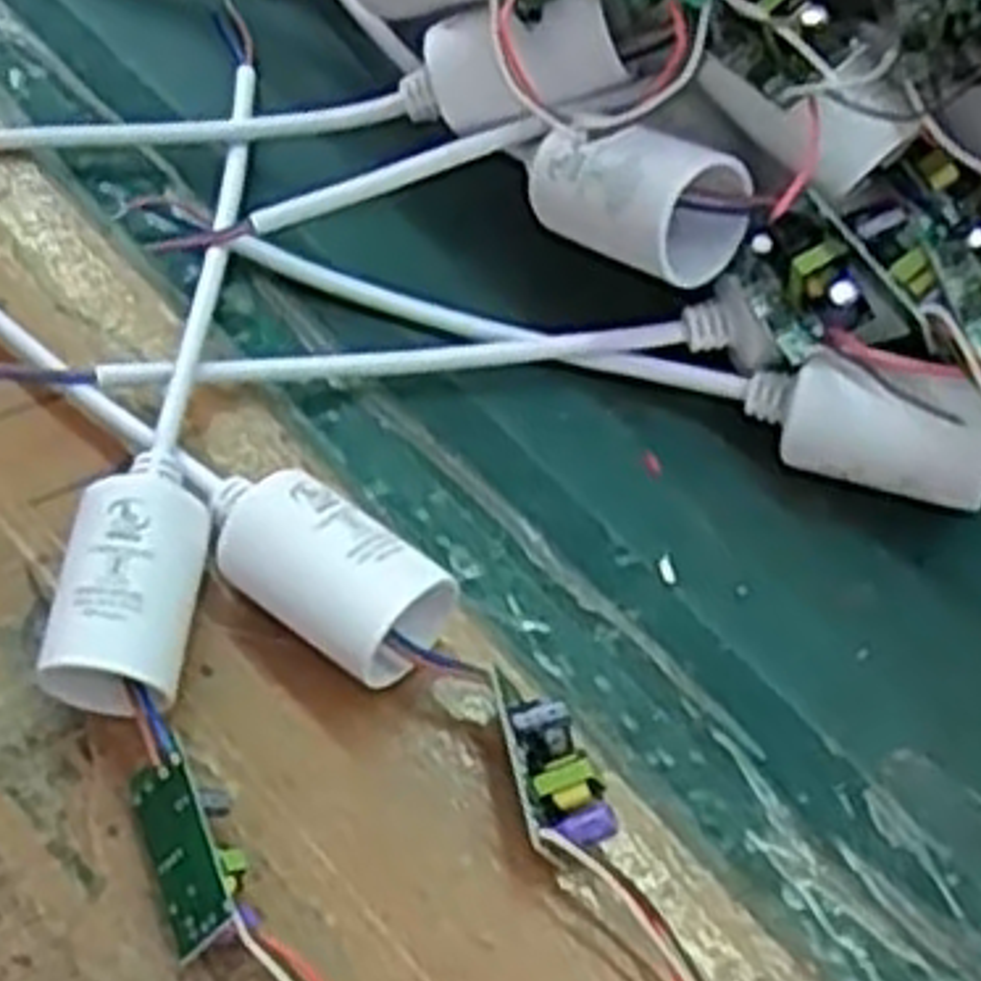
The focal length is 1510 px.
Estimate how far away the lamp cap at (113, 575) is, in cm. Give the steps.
Edge pixels: (157, 466), (98, 715)
Physical size: about 5.3 cm
Size in the image = sqrt((157 - 98)^2 + (715 - 466)^2) = 256 px
Depth = focal length * physical size / size in the image = 1510 * 5.3 / 256 = 31.3 cm
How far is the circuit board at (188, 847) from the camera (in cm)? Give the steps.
Edge pixels: (149, 763), (212, 947)
Physical size: about 3.7 cm
Size in the image = sqrt((212 - 149)^2 + (947 - 763)^2) = 194 px
Depth = focal length * physical size / size in the image = 1510 * 3.7 / 194 = 28.8 cm
